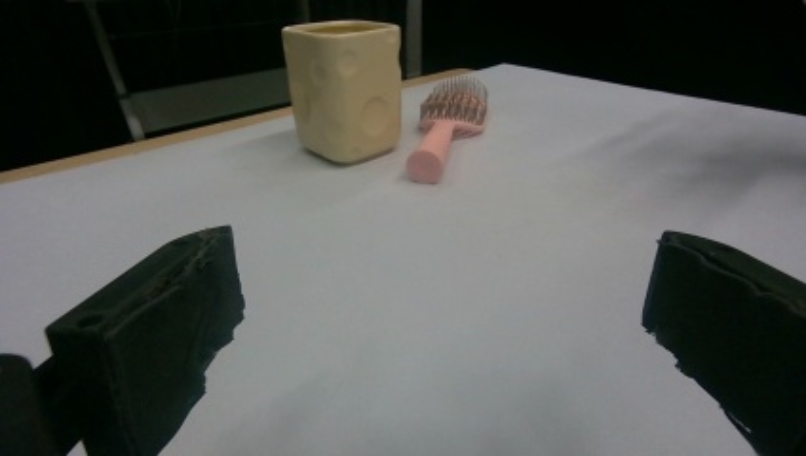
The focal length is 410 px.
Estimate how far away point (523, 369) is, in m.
0.188
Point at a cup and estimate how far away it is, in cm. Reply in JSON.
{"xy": [343, 52], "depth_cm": 31.9}
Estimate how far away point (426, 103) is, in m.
0.439
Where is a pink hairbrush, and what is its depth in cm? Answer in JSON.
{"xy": [455, 105], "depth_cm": 43.0}
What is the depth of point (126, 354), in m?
0.059
